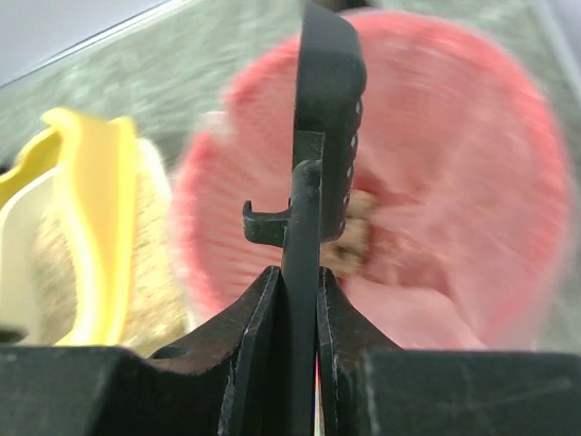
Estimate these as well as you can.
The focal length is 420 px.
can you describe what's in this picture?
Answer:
a dark gripper holds a black tool over an open pink container with a brownish lump inside, next to a yellow-edged container of beige material on a greyish surface.
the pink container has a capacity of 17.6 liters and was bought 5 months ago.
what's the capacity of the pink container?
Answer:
17.6 liters
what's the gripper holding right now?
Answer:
a black tool with small holes
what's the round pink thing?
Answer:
it looks like an open pink bin or bucket.
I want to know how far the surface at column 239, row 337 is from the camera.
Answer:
8.5 centimetres
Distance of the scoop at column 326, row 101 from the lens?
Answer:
15.7 centimetres
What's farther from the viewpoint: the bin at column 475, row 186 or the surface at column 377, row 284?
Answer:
the surface at column 377, row 284
